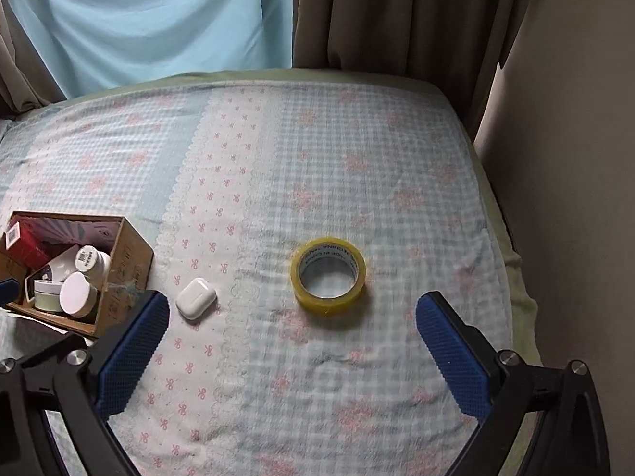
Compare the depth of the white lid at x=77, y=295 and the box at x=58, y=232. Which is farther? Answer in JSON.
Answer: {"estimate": "box"}
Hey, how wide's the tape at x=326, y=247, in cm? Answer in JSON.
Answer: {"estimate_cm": 9.3}
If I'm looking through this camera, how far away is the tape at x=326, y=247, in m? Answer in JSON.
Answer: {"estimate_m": 0.391}
